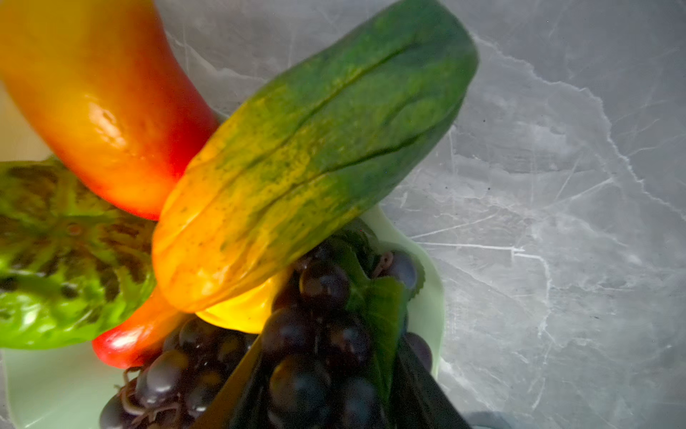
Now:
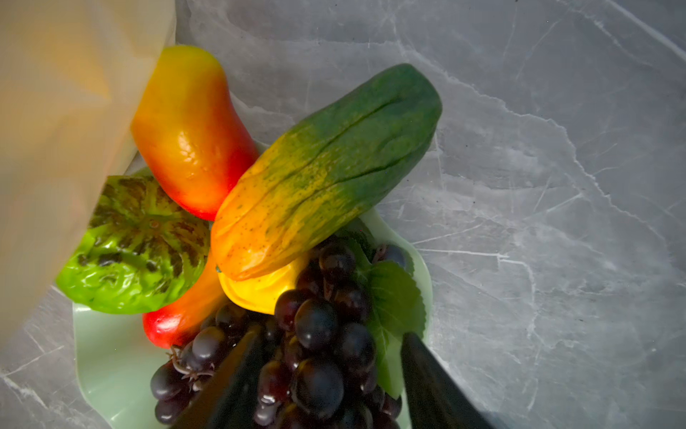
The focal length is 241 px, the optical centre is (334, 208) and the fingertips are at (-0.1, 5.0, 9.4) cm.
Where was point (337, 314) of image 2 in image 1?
[329, 371]
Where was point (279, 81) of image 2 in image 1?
[255, 35]
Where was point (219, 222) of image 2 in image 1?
[160, 231]
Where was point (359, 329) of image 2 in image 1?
[360, 388]
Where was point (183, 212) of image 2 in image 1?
[118, 210]
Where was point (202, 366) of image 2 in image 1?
[160, 401]
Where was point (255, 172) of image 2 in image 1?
[206, 158]
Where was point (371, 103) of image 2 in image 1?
[375, 50]
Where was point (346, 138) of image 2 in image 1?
[337, 104]
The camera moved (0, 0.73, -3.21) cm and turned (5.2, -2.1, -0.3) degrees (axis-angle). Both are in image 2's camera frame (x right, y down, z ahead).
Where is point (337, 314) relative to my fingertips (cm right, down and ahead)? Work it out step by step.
In image 1: (329, 371)
Lens distortion: small
With the camera's turn undone = (329, 371) rotated by (-5.2, 2.1, 0.3) degrees = (337, 405)
Parallax in y = 405 − 314 = 91 px
Pixels from centre = 405 − 208 = 197 px
Depth = (focal length × move down − pixels from centre × move ahead) ÷ parallax = (241 × 0.73 − 197 × (-3.21)) ÷ 91 = (175.93 − (-632.37)) ÷ 91 = 808.3 ÷ 91 = 8.9 cm
Right of the camera ≈ 0.1 cm
Down from the camera ≈ 3.7 cm
From the fingertips = (right, down, depth) − fingertips = (0.1, 3.7, 8.9) − (-0.1, 5.0, 9.4) = (0.2, -1.3, -0.5) cm
Is that point where the fingertips would close? maybe
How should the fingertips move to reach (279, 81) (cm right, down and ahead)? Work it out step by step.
In image 1: (255, 35)
Lens distortion: small
With the camera's turn undone = (255, 35) rotated by (-5.2, 2.1, 0.3) degrees = (270, 67)
Parallax in y = 67 − 81 = -14 px
Pixels from centre = 67 − 208 = -141 px
Depth = (focal length × move down − pixels from centre × move ahead) ÷ parallax = (241 × 0.73 − (-141) × (-3.21)) ÷ (-14) = (175.93 − 452.61) ÷ (-14) = -276.68 ÷ (-14) = 19.8 cm
Right of the camera ≈ -4.5 cm
Down from the camera ≈ -9.7 cm
From the fingertips = (right, down, depth) − fingertips = (-4.5, -9.7, 19.8) − (-0.1, 5.0, 9.4) = (-4.4, -14.7, 10.4) cm
Is that point where the fingertips would close? no
